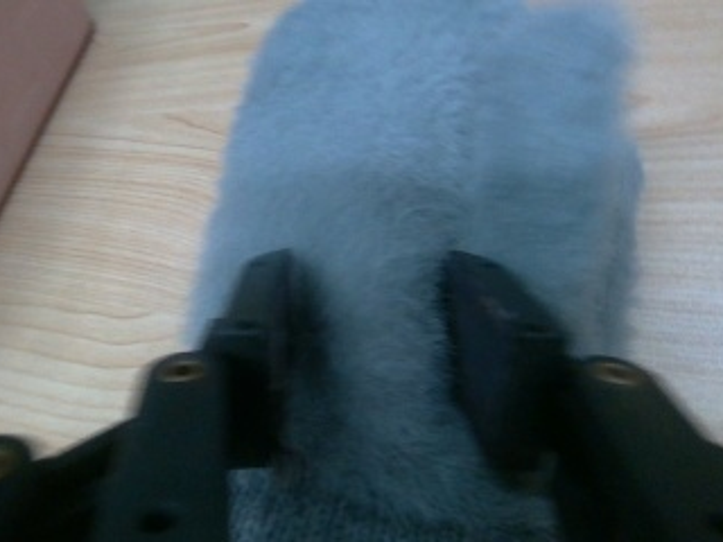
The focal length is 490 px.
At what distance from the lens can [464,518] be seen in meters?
0.088

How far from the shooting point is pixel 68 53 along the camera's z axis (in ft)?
0.812

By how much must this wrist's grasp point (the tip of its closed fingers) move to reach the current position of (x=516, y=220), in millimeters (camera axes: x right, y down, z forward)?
(37, -18, 5)

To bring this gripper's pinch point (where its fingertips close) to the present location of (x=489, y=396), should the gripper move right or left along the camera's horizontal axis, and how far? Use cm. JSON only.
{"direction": "right", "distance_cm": 2.1}

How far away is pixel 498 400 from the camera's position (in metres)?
0.077

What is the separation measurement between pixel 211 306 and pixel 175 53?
0.164m

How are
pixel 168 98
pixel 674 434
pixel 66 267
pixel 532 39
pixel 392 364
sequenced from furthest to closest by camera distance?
1. pixel 168 98
2. pixel 66 267
3. pixel 532 39
4. pixel 392 364
5. pixel 674 434

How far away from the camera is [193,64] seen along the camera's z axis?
23.4cm

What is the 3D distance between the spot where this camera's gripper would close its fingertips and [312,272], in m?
0.013

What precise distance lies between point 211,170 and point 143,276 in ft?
0.169

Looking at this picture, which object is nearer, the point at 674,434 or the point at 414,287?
the point at 674,434

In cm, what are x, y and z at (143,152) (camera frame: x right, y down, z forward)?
(-9.8, -5.3, 21.2)

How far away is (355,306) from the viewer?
0.106 m

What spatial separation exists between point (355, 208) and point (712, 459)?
0.277 ft

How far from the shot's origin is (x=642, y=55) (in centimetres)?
17.8

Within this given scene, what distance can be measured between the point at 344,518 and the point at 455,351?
3.7 centimetres

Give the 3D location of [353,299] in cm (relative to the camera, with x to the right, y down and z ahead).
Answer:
(-0.2, 0.6, 10.7)

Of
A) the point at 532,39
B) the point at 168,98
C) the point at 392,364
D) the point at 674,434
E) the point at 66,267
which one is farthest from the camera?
the point at 168,98

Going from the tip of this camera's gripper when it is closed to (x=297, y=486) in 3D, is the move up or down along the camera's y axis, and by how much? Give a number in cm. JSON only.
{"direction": "down", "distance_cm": 3.4}

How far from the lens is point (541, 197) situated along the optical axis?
0.121 metres

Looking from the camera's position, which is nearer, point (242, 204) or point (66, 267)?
point (242, 204)

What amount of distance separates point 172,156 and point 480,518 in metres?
0.183

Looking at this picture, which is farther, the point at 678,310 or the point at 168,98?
the point at 168,98

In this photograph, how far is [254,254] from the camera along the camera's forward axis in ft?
0.433

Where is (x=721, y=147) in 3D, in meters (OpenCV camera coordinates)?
(0.107, -0.037, 0.156)

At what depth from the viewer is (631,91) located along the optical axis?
17.2 cm
